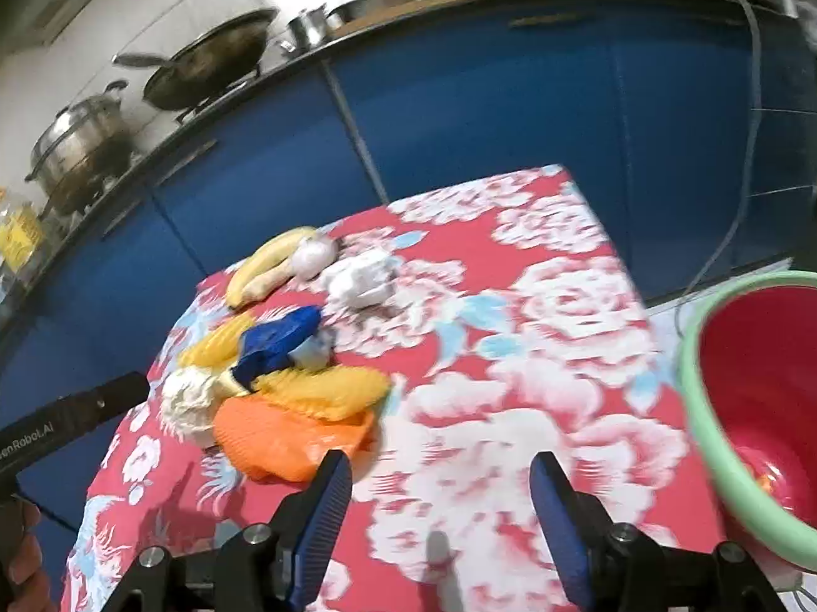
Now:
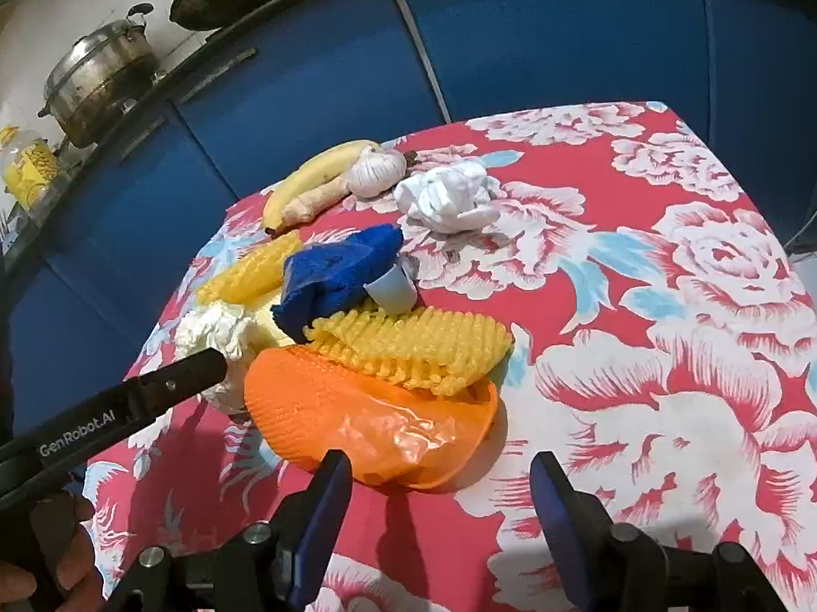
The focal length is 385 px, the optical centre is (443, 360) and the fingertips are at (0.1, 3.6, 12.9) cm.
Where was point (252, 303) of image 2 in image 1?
[218, 367]
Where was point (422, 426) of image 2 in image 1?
[321, 441]
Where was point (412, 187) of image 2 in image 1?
[331, 274]
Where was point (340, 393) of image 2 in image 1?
[273, 423]
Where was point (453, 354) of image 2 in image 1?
[339, 394]
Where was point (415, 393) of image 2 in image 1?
[319, 421]
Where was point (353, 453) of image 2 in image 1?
[279, 461]
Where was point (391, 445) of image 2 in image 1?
[302, 453]
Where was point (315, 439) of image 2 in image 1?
[258, 454]
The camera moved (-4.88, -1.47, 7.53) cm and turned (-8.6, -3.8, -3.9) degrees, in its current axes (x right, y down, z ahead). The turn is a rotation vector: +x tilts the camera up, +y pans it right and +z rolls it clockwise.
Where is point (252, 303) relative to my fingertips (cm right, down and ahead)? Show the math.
Match in image 1: (218, 367)
Lens distortion: too large to triangulate
Estimated depth: about 22.0 cm
Right of the camera: about -12.0 cm
Down from the camera: about -3.6 cm
From the fingertips = (right, down, depth) - fingertips = (-12.0, -3.6, 22.0) - (0.1, 3.6, 12.9) = (-12.1, -7.2, 9.1) cm
If I closed now, would that point be between the fingertips? no
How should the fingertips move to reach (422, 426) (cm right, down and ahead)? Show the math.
Match in image 1: (321, 441)
Lens distortion: too large to triangulate
Estimated depth: about 13.6 cm
Right of the camera = (x - centre x) * depth / focal length = (422 - 443) * 13.6 / 385 = -0.7 cm
Down from the camera = (y - centre y) * depth / focal length = (426 - 360) * 13.6 / 385 = 2.3 cm
From the fingertips = (right, down, depth) - fingertips = (-0.7, 2.3, 13.6) - (0.1, 3.6, 12.9) = (-0.8, -1.3, 0.7) cm
If I closed now, would that point be between the fingertips? maybe
